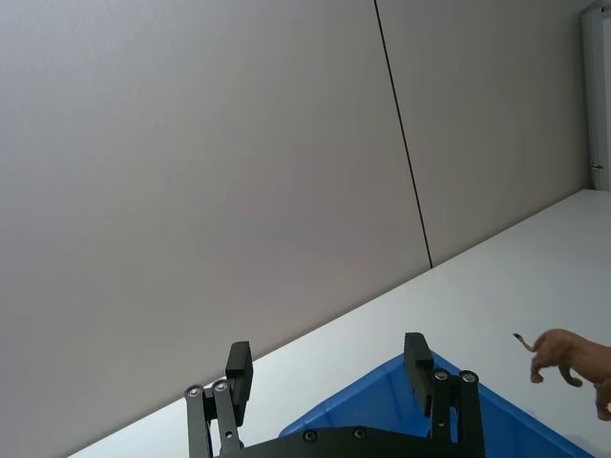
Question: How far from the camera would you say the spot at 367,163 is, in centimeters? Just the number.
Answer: 61.6

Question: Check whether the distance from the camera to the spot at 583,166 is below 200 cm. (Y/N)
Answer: Y

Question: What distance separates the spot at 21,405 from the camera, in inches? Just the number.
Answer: 18.6

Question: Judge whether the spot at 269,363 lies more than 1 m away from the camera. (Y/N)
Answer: N

